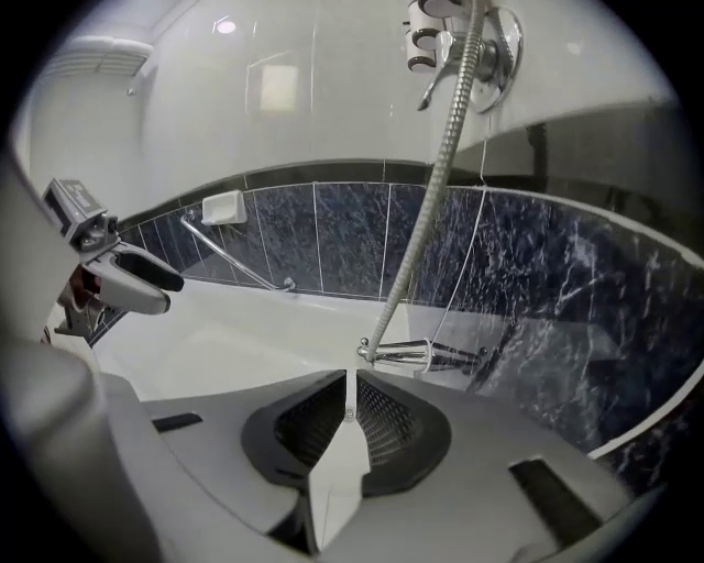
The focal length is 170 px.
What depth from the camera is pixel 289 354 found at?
1.667ft

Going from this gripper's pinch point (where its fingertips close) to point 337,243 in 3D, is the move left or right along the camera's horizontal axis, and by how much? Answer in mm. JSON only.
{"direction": "left", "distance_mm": 49}

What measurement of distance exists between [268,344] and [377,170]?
2.163 ft

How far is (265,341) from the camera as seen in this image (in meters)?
0.54

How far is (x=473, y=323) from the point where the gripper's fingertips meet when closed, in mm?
165

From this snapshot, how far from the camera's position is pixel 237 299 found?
27.04 inches

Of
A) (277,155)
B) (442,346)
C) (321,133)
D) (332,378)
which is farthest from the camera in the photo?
(277,155)

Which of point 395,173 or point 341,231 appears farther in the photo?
point 341,231

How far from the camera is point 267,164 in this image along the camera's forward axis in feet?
1.42

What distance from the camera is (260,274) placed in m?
0.68

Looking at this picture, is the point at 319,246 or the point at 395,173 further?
the point at 319,246

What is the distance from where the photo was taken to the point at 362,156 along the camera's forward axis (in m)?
0.40

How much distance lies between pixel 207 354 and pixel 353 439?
58.7cm

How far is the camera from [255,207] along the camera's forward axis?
0.52 metres

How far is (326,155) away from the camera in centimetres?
40.8

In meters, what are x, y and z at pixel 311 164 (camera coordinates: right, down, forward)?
(-0.124, -0.357, 0.420)

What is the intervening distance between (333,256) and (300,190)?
0.25 metres

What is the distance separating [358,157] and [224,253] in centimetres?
58.5

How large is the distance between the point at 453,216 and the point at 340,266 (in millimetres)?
416

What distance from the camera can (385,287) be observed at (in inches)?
24.24

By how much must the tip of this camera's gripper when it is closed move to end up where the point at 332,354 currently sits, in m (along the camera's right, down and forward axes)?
(-0.060, 0.170, 0.399)

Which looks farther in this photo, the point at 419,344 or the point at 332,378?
the point at 419,344

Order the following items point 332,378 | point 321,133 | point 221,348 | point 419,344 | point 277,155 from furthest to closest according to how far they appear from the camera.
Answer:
1. point 221,348
2. point 277,155
3. point 321,133
4. point 419,344
5. point 332,378

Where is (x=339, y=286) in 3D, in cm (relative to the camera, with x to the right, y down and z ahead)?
(-5.6, 0.6, 64.7)

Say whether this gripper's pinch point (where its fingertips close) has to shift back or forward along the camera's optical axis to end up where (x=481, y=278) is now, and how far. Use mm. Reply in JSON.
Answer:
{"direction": "forward", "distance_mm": 59}

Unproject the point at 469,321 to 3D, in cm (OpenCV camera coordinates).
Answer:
(14.5, 4.6, 18.2)

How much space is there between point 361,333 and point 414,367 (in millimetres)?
256
